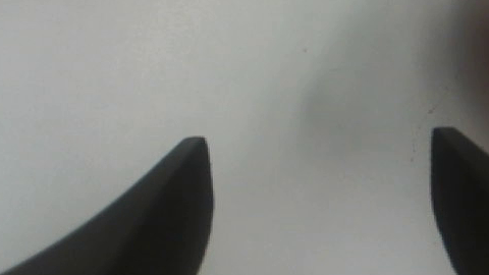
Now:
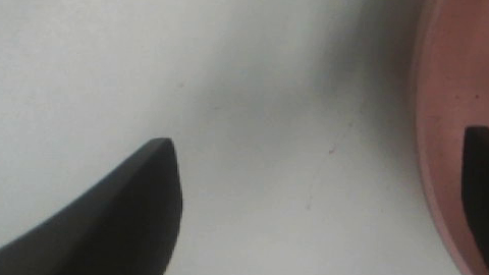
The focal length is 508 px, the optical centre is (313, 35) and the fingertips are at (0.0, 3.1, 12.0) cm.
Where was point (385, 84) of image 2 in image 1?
[477, 54]
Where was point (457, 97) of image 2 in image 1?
out of view
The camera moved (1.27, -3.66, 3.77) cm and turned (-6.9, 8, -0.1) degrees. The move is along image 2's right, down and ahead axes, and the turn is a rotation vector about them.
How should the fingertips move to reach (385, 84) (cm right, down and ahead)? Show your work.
Same point in image 1: (477, 54)
Lens distortion: small
With the camera's turn undone = (477, 54) rotated by (6.9, -8, 0.1) degrees = (402, -7)
Shift in y = -7 - 84 = -91 px
Pixels from centre = -7 - 35 = -42 px
Depth = (focal length × move down - pixels from centre × move ahead) / shift = (508 × (-3.66) - (-42) × 3.77) / (-91) = (-1859.28 - (-158.34)) / (-91) = -1700.94 / (-91) = 18.7 cm
Right of the camera = (x - centre x) × depth / focal length = (385 - 313) × 18.7 / 508 = 2.7 cm
Down from the camera = (y - centre y) × depth / focal length = (84 - 35) × 18.7 / 508 = 1.8 cm
Offset = (right, down, depth) - fingertips = (2.7, 1.8, 18.7) - (0.0, 3.1, 12.0) = (2.7, -1.3, 6.7) cm
Between the fingers? no
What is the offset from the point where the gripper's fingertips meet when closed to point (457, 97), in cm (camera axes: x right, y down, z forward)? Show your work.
Same point in image 1: out of view, so can't triangulate
Depth by eye ≈ 18.4 cm
Right of the camera = (x - centre x) × depth / focal length = (457 - 313) × 18.4 / 508 = 5.2 cm
Down from the camera = (y - centre y) × depth / focal length = (97 - 35) × 18.4 / 508 = 2.2 cm
Offset = (right, down, depth) - fingertips = (5.2, 2.2, 18.4) - (0.0, 3.1, 12.0) = (5.2, -0.9, 6.4) cm
Between the fingers? no
